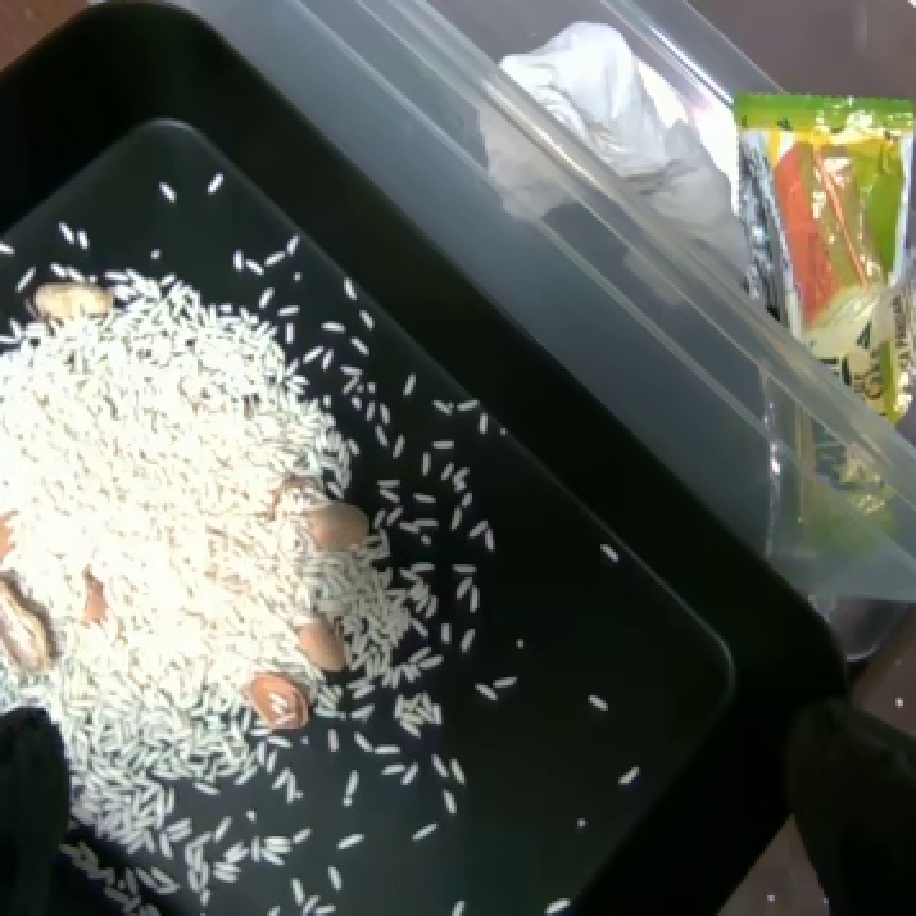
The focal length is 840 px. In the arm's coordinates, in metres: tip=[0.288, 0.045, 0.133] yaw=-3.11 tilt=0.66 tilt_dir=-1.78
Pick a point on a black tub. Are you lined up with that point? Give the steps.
Black tub: pixel (673, 632)
Spot straight below the gripper: (325, 669)
Error right in the picture ≈ 0.102 m
Error up in the picture ≈ 0.011 m
Picture right, in the arm's axes = (cos(yaw), sin(yaw)) = (cos(-3.11), sin(-3.11)) = (-1.000, -0.032)
Picture up, in the arm's axes = (-sin(yaw), cos(yaw)) = (0.032, -1.000)
Move = error right × picture right + error up × picture up = 0.102 × (-1.000, -0.032) + 0.011 × (0.032, -1.000) = (-0.102, -0.014) m
New position = tip + move = (0.288, 0.045) + (-0.102, -0.014) = (0.186, 0.031) m
Distance to move = √((-0.102)² + (-0.014)²) = 0.103 m
Lined up (within 0.02 m)? 0.103 ≥ 0.02, so no
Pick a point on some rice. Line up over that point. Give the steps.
Rice: pixel (150, 547)
Spot straight below the gripper: (325, 669)
Error right in the picture ≈ -0.048 m
Error up in the picture ≈ 0.033 m
Picture right, in the arm's axes = (cos(yaw), sin(yaw)) = (cos(-3.11), sin(-3.11)) = (-1.000, -0.032)
Picture up, in the arm's axes = (-sin(yaw), cos(yaw)) = (0.032, -1.000)
Move = error right × picture right + error up × picture up = -0.048 × (-1.000, -0.032) + 0.033 × (0.032, -1.000) = (0.049, -0.031) m
New position = tip + move = (0.288, 0.045) + (0.049, -0.031) = (0.337, 0.014) m
Distance to move = √(0.049² + (-0.031)²) = 0.058 m
Lined up to begin with (within 0.02 m)? 0.058 ≥ 0.02, so no
